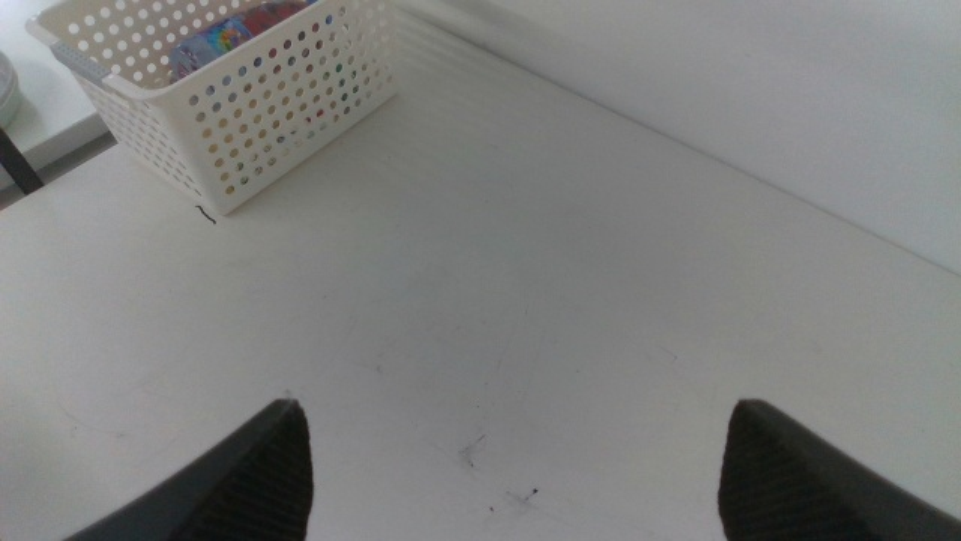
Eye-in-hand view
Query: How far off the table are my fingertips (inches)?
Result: 13.1 in
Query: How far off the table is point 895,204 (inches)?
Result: 1.3 in
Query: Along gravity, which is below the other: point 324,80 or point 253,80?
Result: point 324,80
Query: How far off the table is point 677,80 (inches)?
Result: 2.3 in
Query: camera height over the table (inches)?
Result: 17.5 in
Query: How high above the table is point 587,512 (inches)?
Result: 0.0 in
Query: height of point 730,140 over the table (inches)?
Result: 0.8 in
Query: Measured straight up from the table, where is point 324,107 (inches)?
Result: 2.0 in
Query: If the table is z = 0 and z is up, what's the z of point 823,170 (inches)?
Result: 1.3 in
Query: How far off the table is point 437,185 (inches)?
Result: 0.0 in
